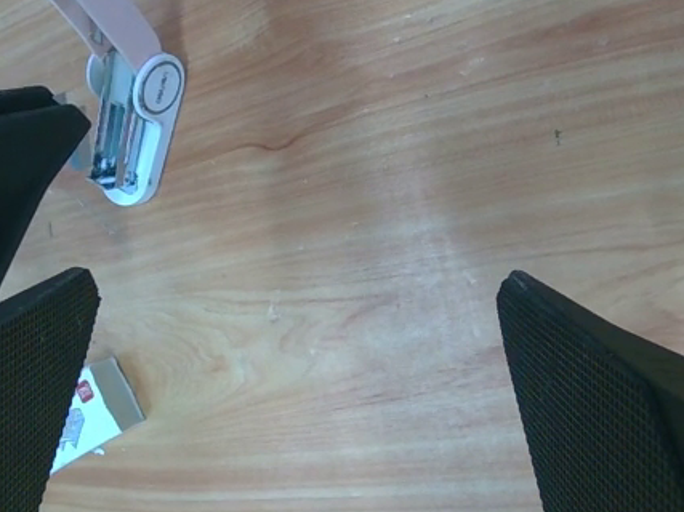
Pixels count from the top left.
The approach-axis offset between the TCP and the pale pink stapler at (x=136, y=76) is 11.4 centimeters.
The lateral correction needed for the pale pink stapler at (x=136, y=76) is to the left.
